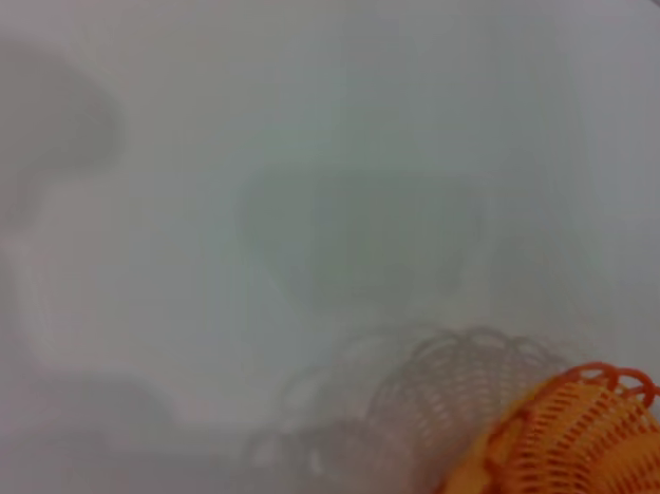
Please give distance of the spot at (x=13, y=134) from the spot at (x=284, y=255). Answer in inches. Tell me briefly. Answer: ~3 inches
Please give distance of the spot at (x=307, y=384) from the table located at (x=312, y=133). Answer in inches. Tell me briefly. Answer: ~3 inches
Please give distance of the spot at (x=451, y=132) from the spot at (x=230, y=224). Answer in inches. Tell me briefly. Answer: ~4 inches
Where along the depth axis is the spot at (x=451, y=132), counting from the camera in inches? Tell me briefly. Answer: About 10 inches from the camera.
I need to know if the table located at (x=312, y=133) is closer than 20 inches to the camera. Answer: yes
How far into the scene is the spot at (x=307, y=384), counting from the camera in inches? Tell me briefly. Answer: Estimated at 8 inches.
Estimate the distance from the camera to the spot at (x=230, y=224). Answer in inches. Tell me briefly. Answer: About 7 inches from the camera.
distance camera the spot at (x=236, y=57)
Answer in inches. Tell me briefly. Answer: Somewhere near 8 inches.
